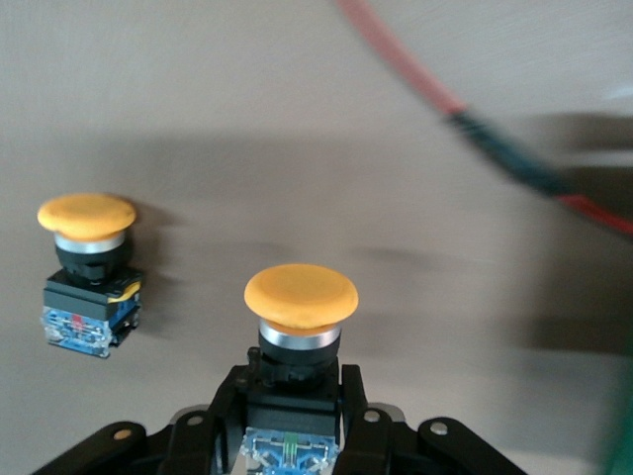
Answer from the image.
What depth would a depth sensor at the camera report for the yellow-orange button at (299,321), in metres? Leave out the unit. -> 0.119
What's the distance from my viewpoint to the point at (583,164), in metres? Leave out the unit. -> 0.165
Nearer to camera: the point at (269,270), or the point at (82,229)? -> point at (269,270)
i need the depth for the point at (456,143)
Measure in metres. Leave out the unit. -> 0.168
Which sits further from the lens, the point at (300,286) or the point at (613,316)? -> point at (613,316)
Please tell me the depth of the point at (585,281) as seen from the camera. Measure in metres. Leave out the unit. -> 0.181
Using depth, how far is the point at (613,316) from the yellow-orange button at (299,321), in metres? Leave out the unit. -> 0.163
